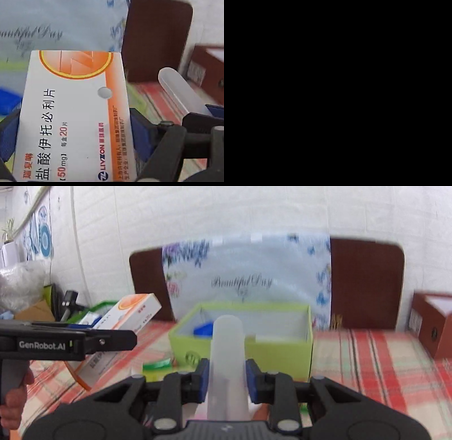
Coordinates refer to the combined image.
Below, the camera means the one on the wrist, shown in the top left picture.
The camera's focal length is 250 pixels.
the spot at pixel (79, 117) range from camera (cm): 14
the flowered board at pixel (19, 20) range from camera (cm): 47
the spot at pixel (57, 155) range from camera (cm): 12
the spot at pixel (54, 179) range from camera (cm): 11
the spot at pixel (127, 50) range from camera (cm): 61
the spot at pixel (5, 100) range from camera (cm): 39
